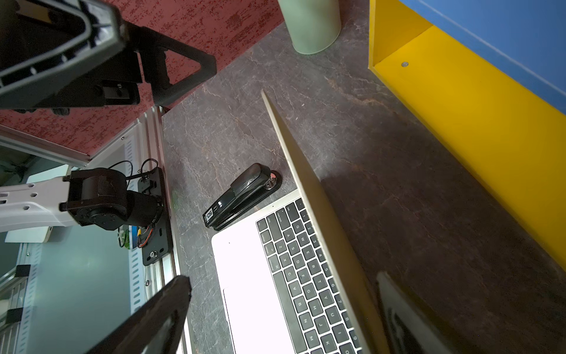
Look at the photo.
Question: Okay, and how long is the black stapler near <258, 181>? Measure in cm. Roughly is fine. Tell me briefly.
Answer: Measured end to end, the black stapler near <258, 181> is approximately 15 cm.

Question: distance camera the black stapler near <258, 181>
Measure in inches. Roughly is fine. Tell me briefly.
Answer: The black stapler near <258, 181> sits 12 in from the camera.

